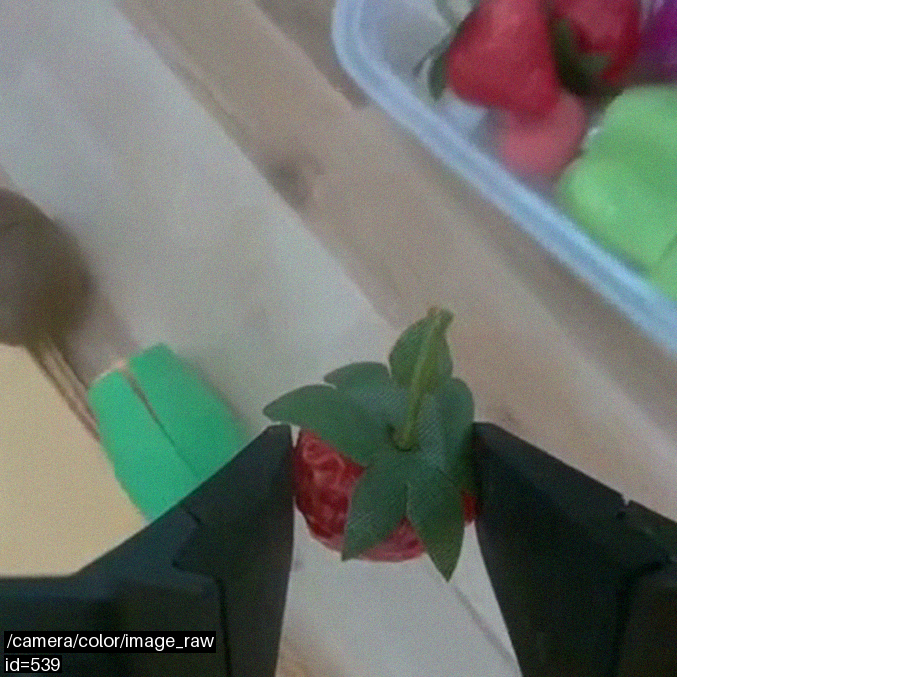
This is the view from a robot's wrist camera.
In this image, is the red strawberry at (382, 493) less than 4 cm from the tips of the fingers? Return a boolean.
True
